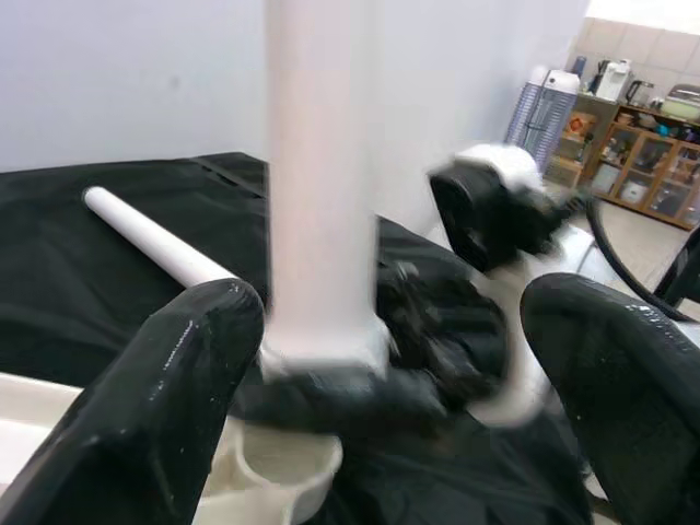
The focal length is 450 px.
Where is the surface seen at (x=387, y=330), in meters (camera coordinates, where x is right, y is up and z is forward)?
(0.013, -0.028, 0.180)

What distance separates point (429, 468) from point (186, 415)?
0.588 feet

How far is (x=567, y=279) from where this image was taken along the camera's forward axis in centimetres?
8.8

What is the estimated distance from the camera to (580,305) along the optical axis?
80mm

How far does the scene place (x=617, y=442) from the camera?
7.0 centimetres

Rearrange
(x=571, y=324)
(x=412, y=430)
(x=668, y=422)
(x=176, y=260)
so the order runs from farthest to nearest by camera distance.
(x=176, y=260)
(x=412, y=430)
(x=571, y=324)
(x=668, y=422)

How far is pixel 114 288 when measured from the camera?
292 millimetres

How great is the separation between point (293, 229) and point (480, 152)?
80 millimetres

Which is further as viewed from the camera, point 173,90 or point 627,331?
point 173,90

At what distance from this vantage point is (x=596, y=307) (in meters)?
0.076

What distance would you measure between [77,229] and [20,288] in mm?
89

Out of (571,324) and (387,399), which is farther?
(387,399)

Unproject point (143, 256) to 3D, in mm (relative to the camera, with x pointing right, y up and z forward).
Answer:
(-162, 6, 332)

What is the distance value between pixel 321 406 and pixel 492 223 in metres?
0.091

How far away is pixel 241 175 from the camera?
21.32 inches

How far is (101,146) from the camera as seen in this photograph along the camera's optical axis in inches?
17.47

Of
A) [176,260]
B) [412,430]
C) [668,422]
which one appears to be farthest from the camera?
[176,260]

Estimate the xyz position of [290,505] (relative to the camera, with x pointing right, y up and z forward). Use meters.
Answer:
(-0.023, -0.087, 0.156)

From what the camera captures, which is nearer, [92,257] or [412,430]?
[412,430]

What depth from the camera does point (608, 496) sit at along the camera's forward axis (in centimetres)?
7.2

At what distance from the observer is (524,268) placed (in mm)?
167

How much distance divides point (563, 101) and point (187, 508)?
4.936ft

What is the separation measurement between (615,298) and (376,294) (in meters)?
0.114
